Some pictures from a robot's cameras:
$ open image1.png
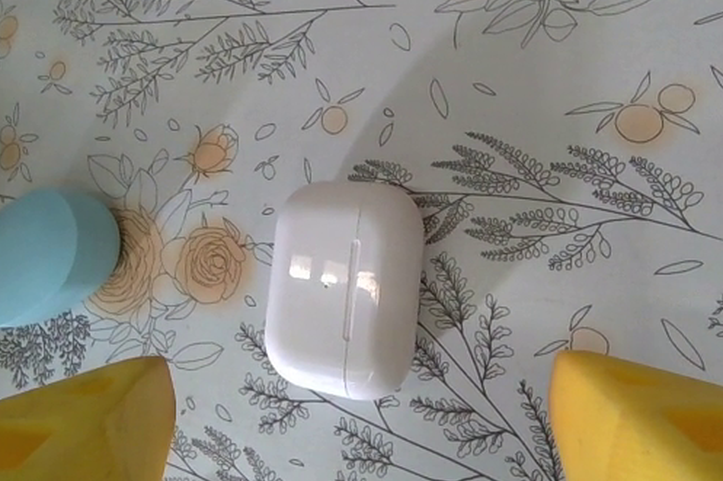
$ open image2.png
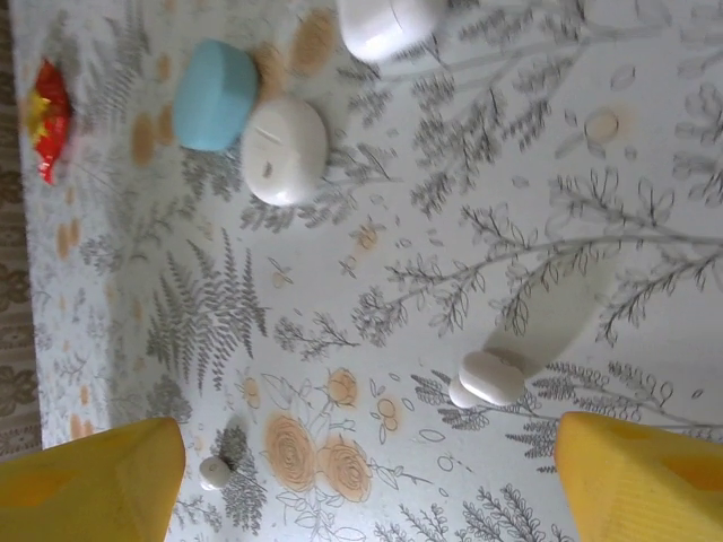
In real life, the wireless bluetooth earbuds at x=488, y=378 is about twenty-four millimetres long.
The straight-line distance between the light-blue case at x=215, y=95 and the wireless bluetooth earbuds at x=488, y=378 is one hundred eighty-four millimetres.
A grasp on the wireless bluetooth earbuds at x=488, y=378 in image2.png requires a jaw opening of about sixteen millimetres.
